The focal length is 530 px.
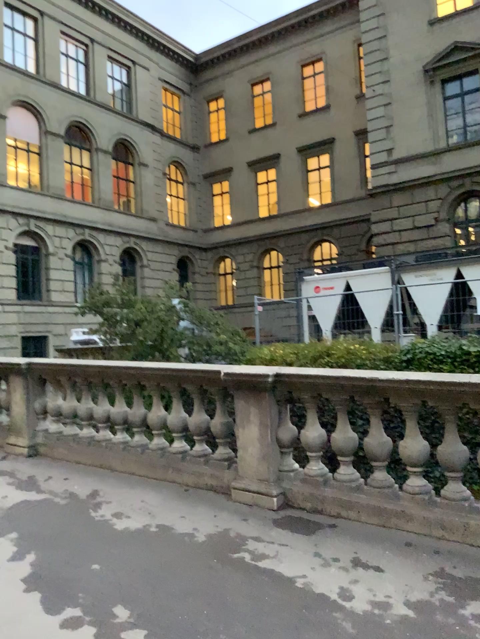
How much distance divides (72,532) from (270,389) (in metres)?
1.76

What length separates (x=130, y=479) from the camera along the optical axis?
16.2 ft

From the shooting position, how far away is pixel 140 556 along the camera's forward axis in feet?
11.0

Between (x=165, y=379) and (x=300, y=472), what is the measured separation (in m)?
1.51

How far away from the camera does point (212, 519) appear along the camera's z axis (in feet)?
12.8

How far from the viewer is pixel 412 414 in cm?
361

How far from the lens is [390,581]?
2939 mm

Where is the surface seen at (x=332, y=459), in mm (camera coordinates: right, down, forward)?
(703, 1104, 4004)

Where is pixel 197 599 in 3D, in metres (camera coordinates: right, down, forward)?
(-0.22, 1.53, 2.84)

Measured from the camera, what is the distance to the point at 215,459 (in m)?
4.74

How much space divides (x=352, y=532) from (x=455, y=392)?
1169mm

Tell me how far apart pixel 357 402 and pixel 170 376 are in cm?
178

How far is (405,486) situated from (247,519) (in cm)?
114

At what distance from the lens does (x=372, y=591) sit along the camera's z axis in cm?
285

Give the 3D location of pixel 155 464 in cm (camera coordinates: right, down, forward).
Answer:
(-78, 141, 495)

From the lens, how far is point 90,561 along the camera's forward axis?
10.8 ft

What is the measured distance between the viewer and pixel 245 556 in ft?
10.8
